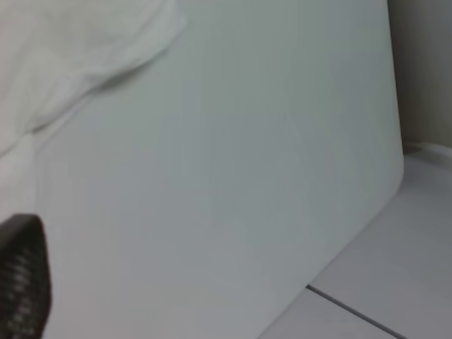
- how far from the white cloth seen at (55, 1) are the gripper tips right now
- 21.8 cm
